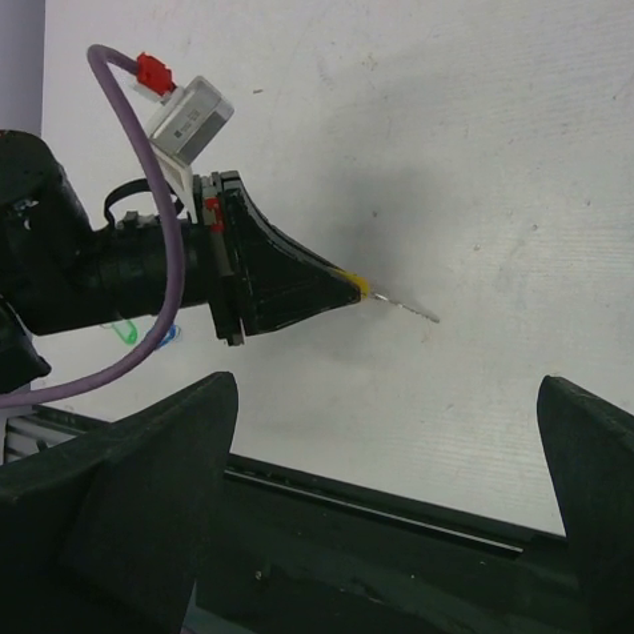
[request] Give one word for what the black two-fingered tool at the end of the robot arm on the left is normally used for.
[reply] Grasping
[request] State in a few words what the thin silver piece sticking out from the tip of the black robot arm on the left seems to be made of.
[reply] Shiny metal
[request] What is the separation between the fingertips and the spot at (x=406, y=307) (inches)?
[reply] approximately 10.2 inches
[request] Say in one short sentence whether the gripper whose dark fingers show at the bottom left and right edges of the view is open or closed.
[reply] The gripper is open.
